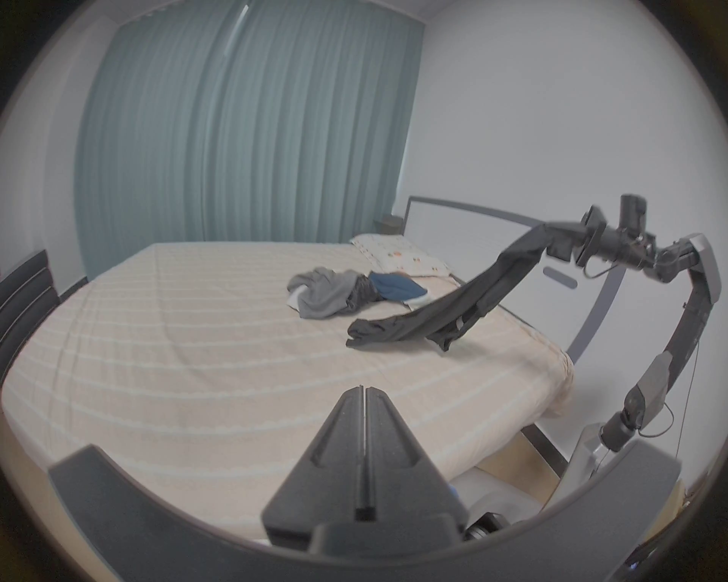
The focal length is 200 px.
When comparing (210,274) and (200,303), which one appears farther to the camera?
(210,274)

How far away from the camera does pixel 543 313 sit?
622 mm

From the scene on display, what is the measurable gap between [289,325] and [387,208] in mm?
1651

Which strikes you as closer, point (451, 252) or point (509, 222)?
point (509, 222)

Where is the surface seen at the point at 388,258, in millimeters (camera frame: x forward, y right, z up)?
(1032, 136, 171)

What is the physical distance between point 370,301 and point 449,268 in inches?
27.59

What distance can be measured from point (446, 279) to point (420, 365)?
28.80 inches

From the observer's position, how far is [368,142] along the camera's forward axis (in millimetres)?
1472

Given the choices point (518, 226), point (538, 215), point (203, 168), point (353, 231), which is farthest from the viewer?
point (353, 231)

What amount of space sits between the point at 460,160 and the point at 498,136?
0.296m

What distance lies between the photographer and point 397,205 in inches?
69.09

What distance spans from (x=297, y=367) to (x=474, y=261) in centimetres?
99.0

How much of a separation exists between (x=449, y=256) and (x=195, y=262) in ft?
4.676

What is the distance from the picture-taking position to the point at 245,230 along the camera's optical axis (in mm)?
1458

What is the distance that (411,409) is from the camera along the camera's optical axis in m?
0.355

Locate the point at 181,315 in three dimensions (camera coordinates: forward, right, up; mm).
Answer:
(458, -545, -75)

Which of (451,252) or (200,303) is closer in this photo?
(200,303)

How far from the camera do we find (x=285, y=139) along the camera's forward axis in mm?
1241

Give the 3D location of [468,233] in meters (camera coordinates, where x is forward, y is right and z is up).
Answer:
(0.996, 0.591, 0.318)

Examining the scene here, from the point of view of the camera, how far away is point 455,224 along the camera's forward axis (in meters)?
1.080

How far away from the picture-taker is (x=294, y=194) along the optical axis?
147.2 cm

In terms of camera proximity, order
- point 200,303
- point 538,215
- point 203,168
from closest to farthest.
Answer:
point 200,303, point 538,215, point 203,168

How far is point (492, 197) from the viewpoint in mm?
843
